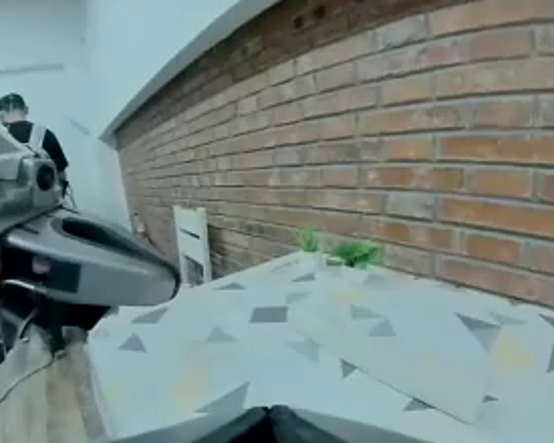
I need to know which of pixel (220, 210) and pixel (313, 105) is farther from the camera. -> pixel (220, 210)
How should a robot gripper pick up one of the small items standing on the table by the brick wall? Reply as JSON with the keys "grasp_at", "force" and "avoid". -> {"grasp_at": "the base or pot, below the leaves", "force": "gentle", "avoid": "squeezing or pulling the leaves"}
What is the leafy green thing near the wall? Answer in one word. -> Plant
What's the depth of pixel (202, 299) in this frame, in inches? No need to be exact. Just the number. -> 25
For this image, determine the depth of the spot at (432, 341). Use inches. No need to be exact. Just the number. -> 16
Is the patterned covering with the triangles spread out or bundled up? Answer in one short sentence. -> It is spread out flat.
